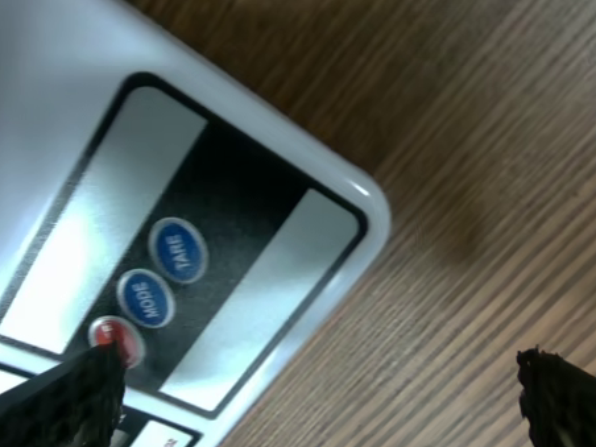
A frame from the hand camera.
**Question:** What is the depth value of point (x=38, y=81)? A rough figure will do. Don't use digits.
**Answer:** Eight centimetres

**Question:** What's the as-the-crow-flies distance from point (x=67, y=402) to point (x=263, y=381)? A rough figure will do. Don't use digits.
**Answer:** Four centimetres

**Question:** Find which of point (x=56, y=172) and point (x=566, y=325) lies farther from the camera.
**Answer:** Point (x=566, y=325)

